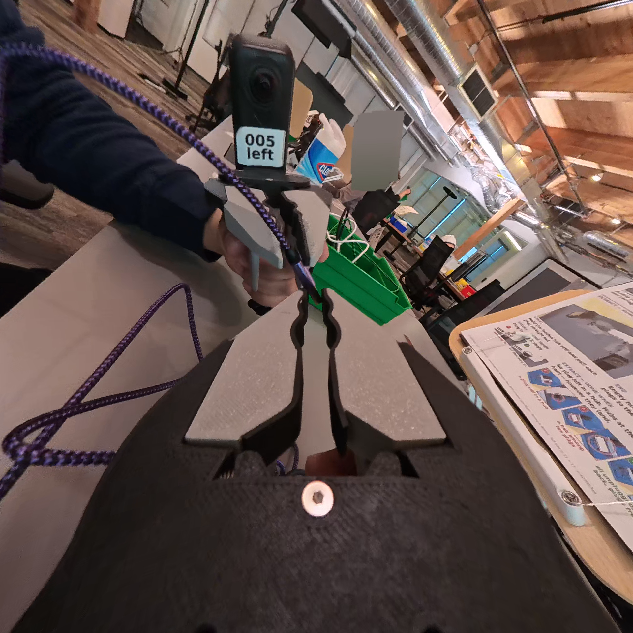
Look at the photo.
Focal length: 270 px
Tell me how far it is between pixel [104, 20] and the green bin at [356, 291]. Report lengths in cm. 642.9
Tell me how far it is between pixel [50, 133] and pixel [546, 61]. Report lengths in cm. 568.2
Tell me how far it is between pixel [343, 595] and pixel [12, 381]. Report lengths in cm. 20.7
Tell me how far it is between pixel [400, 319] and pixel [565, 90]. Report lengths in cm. 451.2
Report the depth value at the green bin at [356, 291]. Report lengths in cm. 42.4
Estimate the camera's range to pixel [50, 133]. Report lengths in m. 0.248
